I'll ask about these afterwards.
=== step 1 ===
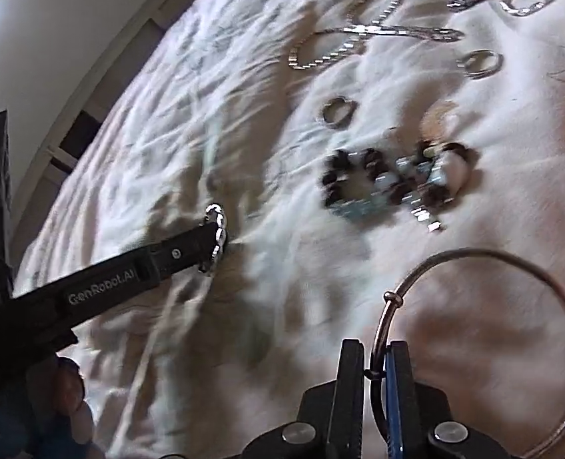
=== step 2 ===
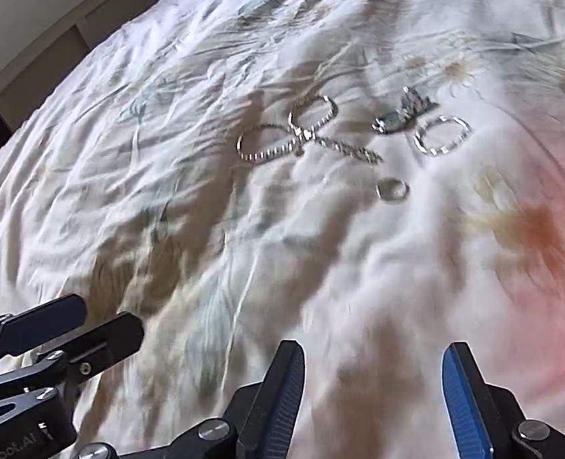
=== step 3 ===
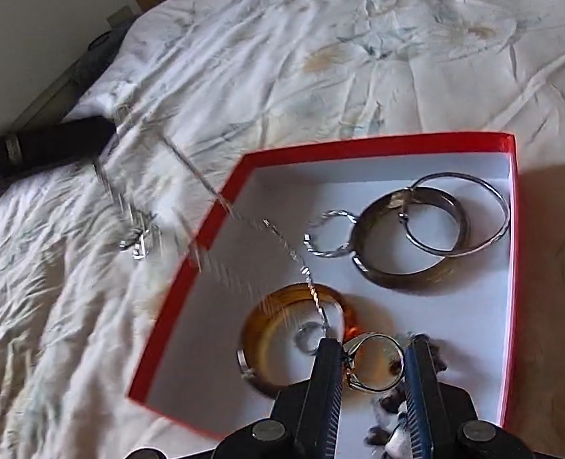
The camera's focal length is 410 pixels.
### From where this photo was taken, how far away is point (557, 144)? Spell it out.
twenty-three centimetres

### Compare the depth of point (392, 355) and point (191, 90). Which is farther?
point (191, 90)

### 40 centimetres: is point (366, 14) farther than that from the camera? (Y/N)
Y

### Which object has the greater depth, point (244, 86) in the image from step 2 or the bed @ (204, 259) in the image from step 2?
point (244, 86) in the image from step 2

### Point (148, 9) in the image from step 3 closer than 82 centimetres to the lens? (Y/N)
N

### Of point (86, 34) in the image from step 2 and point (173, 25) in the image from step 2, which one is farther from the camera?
point (86, 34) in the image from step 2

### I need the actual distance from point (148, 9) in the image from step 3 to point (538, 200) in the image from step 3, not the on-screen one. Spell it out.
two hundred eight centimetres

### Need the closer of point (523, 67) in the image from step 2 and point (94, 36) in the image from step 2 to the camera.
point (523, 67) in the image from step 2

